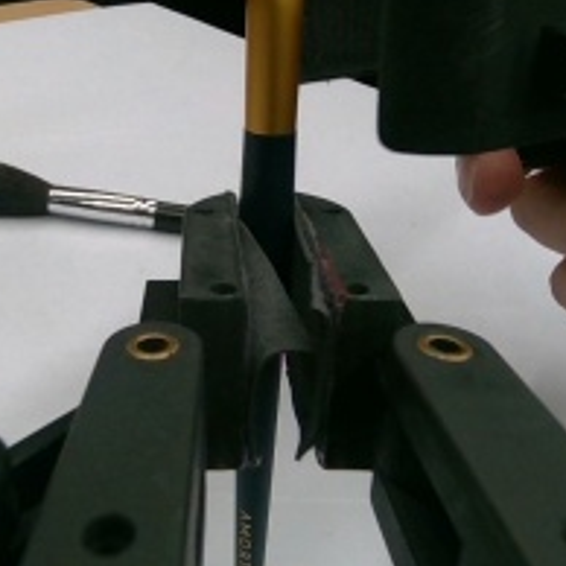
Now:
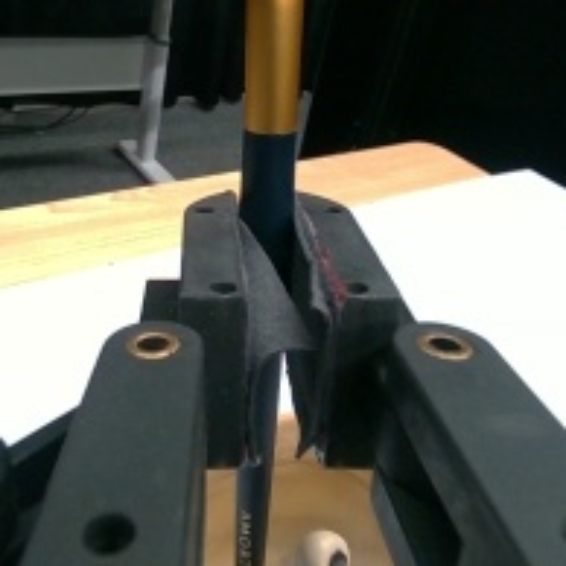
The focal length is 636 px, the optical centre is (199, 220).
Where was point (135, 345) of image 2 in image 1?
on the gripper
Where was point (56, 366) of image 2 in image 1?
out of view
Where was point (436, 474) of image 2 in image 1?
on the gripper
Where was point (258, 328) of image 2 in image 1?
on the gripper
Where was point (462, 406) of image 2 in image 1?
on the gripper
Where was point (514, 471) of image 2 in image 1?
on the gripper
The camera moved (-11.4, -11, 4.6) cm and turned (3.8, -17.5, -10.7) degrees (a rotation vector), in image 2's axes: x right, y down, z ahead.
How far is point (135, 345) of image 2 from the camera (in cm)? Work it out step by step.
Same point in image 1: it moves with the camera, so can't triangulate
Estimated depth ≈ 7.2 cm
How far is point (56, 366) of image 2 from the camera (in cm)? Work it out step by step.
Same point in image 1: out of view, so can't triangulate
Estimated depth ≈ 27.5 cm
